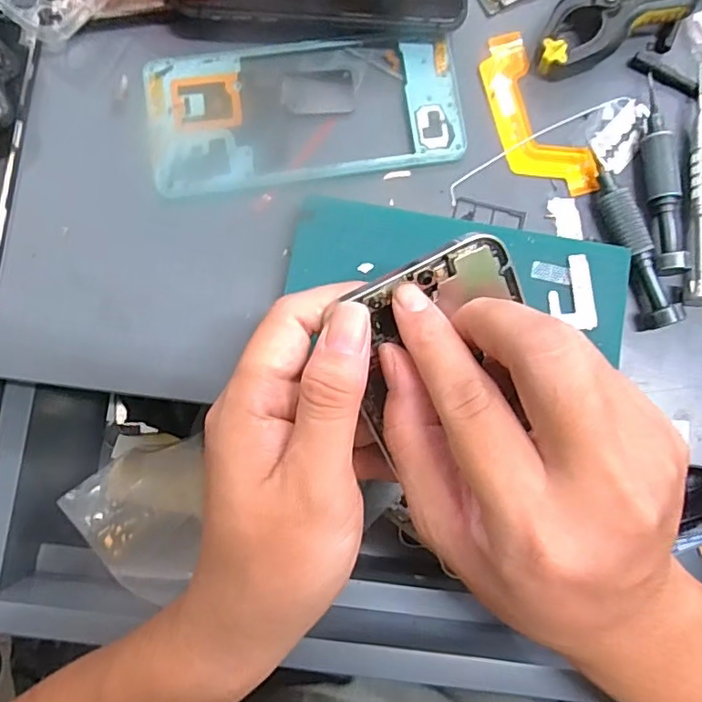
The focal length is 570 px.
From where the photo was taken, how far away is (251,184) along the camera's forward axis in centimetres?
29.7

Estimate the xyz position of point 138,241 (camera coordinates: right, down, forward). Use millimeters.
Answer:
(-109, -56, 292)

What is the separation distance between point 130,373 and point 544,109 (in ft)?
0.852

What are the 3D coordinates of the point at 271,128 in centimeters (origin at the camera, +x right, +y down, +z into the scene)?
(-4.2, -11.7, 30.0)

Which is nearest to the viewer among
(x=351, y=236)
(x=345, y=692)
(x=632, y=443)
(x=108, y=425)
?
(x=632, y=443)

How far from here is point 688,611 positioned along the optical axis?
0.216m

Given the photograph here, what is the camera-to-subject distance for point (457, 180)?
302 millimetres

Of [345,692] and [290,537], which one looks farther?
[345,692]

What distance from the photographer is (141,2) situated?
30.4 centimetres

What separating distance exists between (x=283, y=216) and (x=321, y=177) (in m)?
0.029

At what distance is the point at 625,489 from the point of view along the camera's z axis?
0.546ft

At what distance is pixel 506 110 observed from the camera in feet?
1.005

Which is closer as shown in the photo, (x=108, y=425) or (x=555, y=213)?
(x=555, y=213)

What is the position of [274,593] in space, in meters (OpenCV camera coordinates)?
(-0.027, 0.087, 0.205)

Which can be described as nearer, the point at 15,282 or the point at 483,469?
the point at 483,469

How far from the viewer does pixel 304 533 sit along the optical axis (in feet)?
0.659

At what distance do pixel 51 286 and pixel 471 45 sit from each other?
25.6 cm

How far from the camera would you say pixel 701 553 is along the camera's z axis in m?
0.444

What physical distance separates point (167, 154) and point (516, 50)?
196 millimetres

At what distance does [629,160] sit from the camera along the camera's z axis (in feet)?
1.005

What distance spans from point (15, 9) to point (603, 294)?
32.8 cm

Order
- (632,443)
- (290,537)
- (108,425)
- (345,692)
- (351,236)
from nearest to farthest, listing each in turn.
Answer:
(632,443), (290,537), (351,236), (345,692), (108,425)
